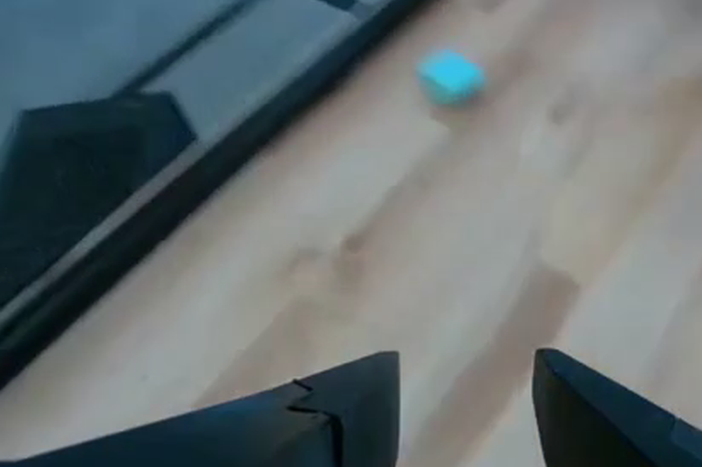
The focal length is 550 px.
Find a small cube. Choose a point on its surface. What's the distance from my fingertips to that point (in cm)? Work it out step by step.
Where the fingertips would meet: at (465, 376), depth ≈ 11.0 cm
Small cube: at (452, 77), depth ≈ 36.6 cm
Forward = object depth - fingertip depth = 36.6 - 11.0 = 25.6 cm
Right of the fingertips ≈ 1.5 cm
Down from the fingertips ≈ -15.4 cm
Total distance = √(forward² + right² + down²) = √(25.6² + 1.5² + (-15.4)²) = 29.9 cm
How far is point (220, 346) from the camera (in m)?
0.297
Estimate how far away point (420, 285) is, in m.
0.305
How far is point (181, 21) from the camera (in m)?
1.898
